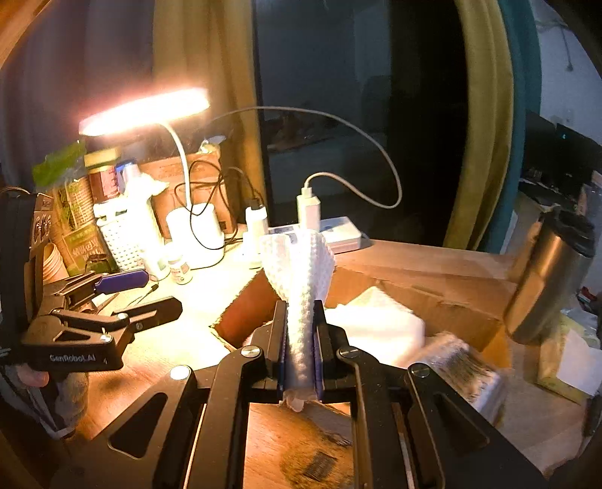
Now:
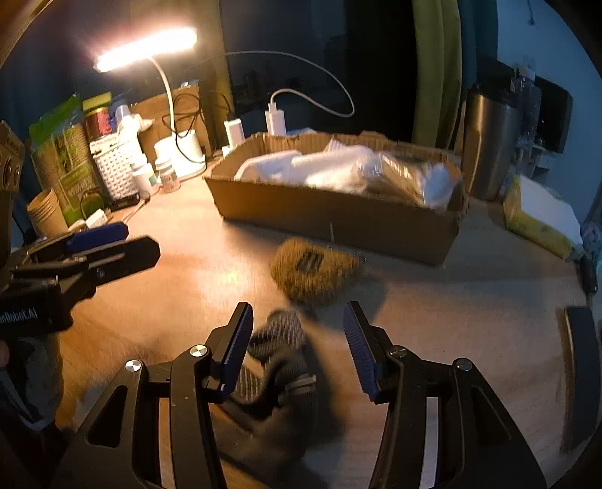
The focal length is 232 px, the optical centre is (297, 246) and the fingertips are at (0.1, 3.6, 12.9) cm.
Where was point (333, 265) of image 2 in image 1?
[343, 473]
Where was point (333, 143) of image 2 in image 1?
[377, 292]
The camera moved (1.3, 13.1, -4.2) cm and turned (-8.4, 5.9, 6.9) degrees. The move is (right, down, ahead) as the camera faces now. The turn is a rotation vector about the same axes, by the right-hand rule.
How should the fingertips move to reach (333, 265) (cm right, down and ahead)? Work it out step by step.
Match in image 1: (343, 473)
Lens distortion: too large to triangulate
Depth by eye ≈ 17.3 cm
Right of the camera = (x - centre x) · depth / focal length = (333 - 297) · 17.3 / 232 = 2.7 cm
Down from the camera = (y - centre y) · depth / focal length = (265 - 246) · 17.3 / 232 = 1.4 cm
Offset = (right, down, depth) - fingertips = (2.7, 1.4, 17.3) - (0.1, 3.6, 12.9) = (2.6, -2.2, 4.4) cm
Between the fingers? no
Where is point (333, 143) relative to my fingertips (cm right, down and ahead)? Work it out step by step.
Match in image 1: (377, 292)
Lens distortion: too large to triangulate
Depth by eye ≈ 25.8 cm
Right of the camera ≈ 4.4 cm
Down from the camera ≈ -12.4 cm
Offset = (right, down, depth) - fingertips = (4.4, -12.4, 25.8) - (0.1, 3.6, 12.9) = (4.3, -16.0, 12.9) cm
Between the fingers? no
